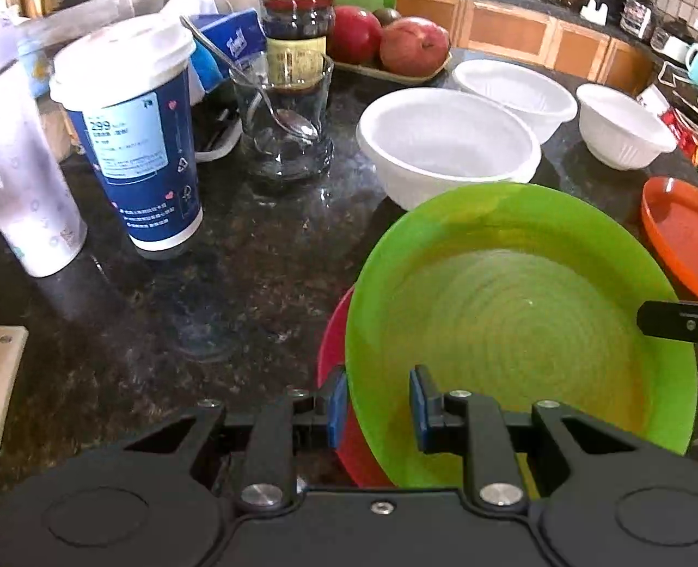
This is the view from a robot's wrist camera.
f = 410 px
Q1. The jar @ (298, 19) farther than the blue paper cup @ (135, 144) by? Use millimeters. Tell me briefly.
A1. Depth difference is 103 millimetres.

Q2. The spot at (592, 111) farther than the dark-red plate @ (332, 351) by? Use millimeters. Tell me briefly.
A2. Depth difference is 119 millimetres.

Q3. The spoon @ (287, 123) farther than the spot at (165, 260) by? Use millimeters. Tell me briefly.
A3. Depth difference is 41 millimetres.

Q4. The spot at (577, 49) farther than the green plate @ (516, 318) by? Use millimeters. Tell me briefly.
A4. Depth difference is 1825 millimetres.

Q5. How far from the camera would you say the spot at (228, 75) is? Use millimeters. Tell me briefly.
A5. Looks like 304 millimetres.

